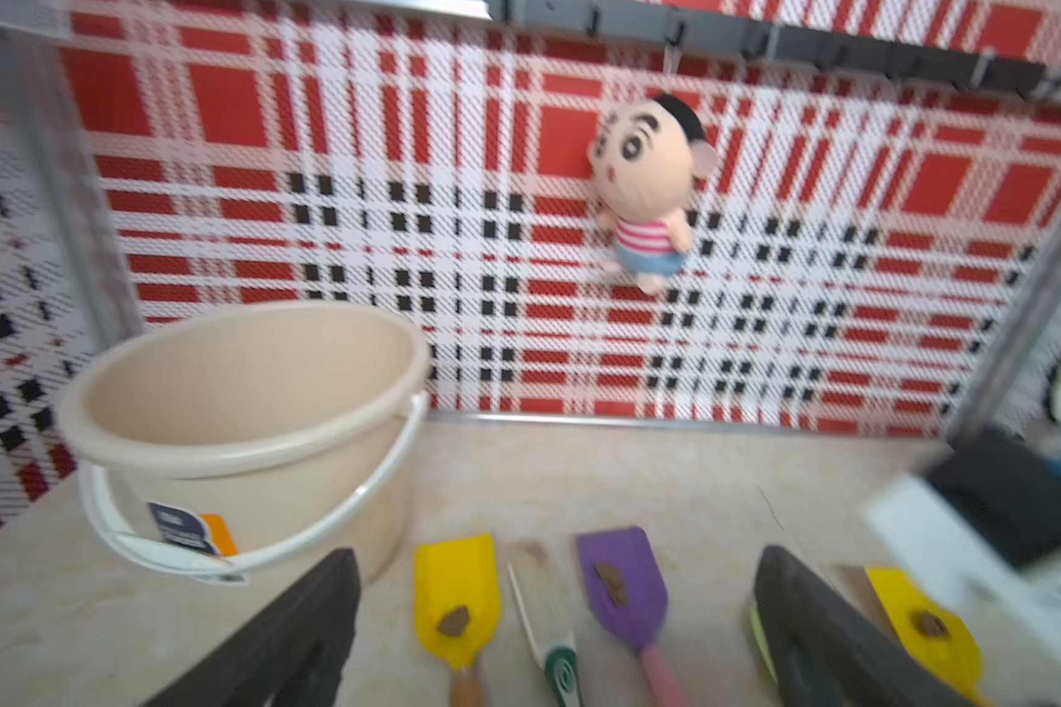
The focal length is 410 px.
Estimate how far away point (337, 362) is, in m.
0.404
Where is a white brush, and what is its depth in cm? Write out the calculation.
Position in the image: (537, 585)
Edge pixels: (525, 630), (569, 619)
Size in the image = √((569 − 525)² + (630 − 619)²) = 45 px
Physical size ≈ 3.7 cm
Depth = focal length × physical size / size in the image = 410 × 3.7 / 45 = 33.7 cm
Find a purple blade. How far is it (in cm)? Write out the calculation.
Position in the image: (631, 621)
Edge pixels: (588, 598), (663, 580)
Size in the image = √((663 − 588)² + (598 − 580)²) = 77 px
Physical size ≈ 6.9 cm
Depth = focal length × physical size / size in the image = 410 × 6.9 / 77 = 36.7 cm
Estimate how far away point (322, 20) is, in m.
0.411
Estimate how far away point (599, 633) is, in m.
0.341
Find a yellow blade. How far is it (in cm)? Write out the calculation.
Position in the image: (456, 577)
Edge pixels: (414, 608), (499, 598)
Size in the image = √((499 − 414)² + (608 − 598)²) = 86 px
Physical size ≈ 7.0 cm
Depth = focal length × physical size / size in the image = 410 × 7.0 / 86 = 33.4 cm
